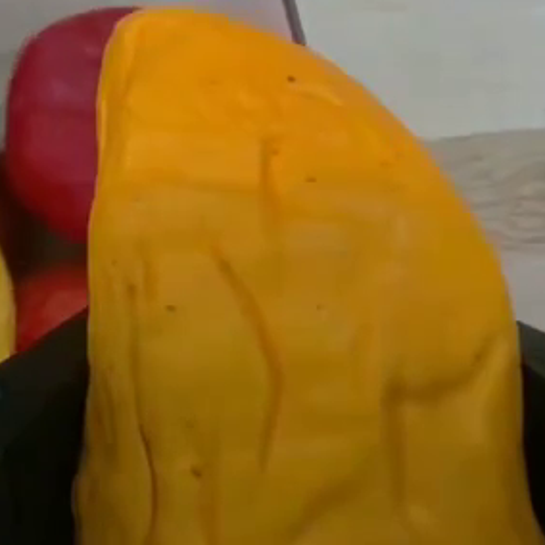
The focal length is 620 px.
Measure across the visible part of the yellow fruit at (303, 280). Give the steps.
Real size ≈ 5.2 cm
Edge pixels: (91, 280), (501, 280)
Size in the image = 501 - 91 = 410 px
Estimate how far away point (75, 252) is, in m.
0.17
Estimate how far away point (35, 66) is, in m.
0.15
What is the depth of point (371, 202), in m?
0.08
